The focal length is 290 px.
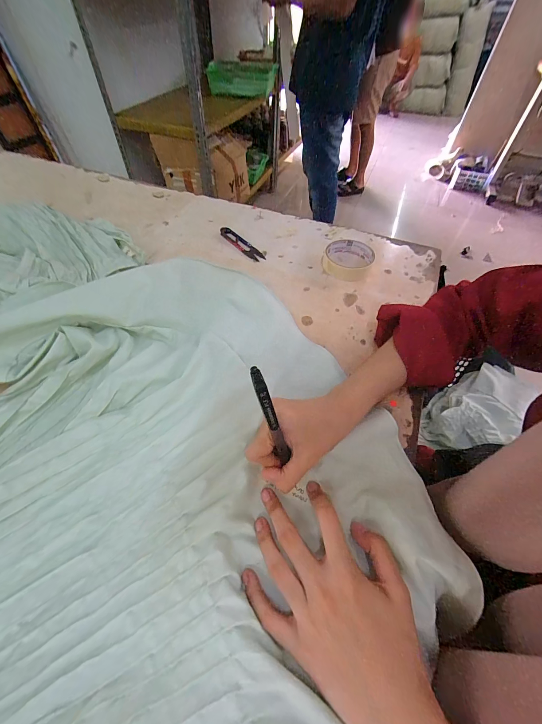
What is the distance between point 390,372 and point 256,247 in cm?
33.6

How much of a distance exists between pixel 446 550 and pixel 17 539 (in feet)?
1.188

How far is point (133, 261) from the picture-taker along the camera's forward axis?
1.516 ft

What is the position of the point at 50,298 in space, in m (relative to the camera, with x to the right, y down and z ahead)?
(-0.253, -0.073, 0.329)

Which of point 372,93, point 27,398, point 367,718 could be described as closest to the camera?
point 367,718

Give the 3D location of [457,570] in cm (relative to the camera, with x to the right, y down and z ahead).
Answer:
(14.8, 16.4, 22.6)

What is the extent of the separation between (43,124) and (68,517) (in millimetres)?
2179

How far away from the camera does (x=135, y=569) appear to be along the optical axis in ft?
0.773

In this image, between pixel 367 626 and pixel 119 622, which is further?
pixel 119 622

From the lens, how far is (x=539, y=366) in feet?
1.012

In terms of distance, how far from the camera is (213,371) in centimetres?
32.9

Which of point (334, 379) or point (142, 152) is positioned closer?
point (334, 379)

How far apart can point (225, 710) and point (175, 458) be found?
177mm

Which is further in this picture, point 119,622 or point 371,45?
point 371,45

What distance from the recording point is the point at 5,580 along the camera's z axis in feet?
0.757

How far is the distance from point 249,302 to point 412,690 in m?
0.371

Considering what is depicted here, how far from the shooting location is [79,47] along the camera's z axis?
1.169 meters

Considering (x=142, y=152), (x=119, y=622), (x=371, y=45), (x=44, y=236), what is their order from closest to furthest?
(x=119, y=622), (x=44, y=236), (x=371, y=45), (x=142, y=152)

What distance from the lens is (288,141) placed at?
87.72 inches

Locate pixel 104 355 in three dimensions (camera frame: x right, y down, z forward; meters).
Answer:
(-0.197, -0.008, 0.339)

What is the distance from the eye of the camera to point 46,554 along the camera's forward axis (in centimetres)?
24.2

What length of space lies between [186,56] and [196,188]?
503 mm

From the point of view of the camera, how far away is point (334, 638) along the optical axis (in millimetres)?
197
